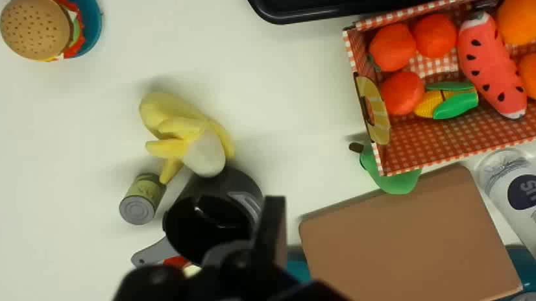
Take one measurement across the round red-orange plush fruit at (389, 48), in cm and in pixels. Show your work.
True size ≈ 5.0 cm
Opposite edges: (372, 57), (412, 37)
Size in pixels = √((412 − 372)² + (57 − 37)²) = 45 px
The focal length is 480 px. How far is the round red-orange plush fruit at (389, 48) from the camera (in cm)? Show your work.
Distance from the camera = focal length × true size / size in pixels = 480 × 5.0 / 45 = 53.3 cm
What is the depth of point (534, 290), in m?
0.643
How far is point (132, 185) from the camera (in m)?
0.618
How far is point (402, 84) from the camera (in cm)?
56.6
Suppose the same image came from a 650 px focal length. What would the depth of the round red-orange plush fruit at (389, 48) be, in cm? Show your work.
Distance from the camera = focal length × true size / size in pixels = 650 × 5.0 / 45 = 72.2 cm
